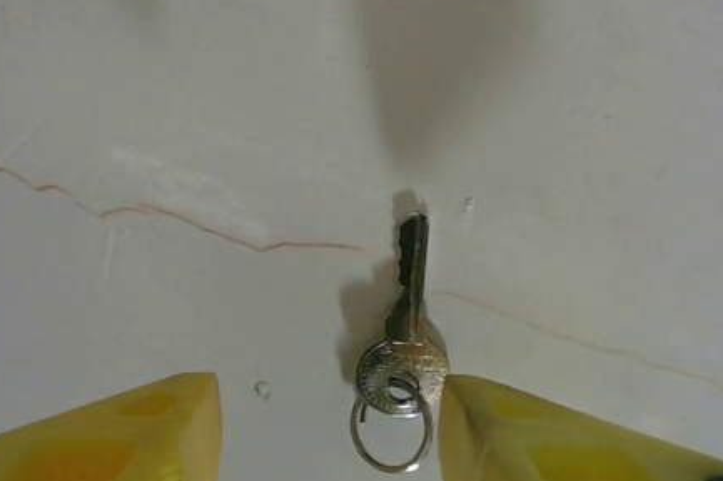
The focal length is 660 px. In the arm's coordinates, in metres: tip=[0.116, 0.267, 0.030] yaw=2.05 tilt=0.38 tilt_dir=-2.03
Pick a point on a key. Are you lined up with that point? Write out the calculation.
Key: at (404, 356)
Where the gripper would land: (356, 353)
Error right in the image: about 0.008 m
Error up in the image: about 0.000 m
Image right, in the arm's axes = (cos(yaw), sin(yaw)) = (cos(2.05), sin(2.05)) = (-0.461, 0.887)
Image up, in the arm's axes = (-sin(yaw), cos(yaw)) = (-0.887, -0.461)
Move = error right * image right + error up * image up = 0.008 * (-0.461, 0.887) + 0.000 * (-0.887, -0.461) = (-0.004, 0.007) m
Goal = tip + move = (0.116, 0.267) + (-0.004, 0.007) = (0.112, 0.274) m
Distance to move = sqrt((-0.004)^2 + 0.007^2) = 0.008 m
Lined up (within 0.02 m)? 0.008 < 0.02, so yes
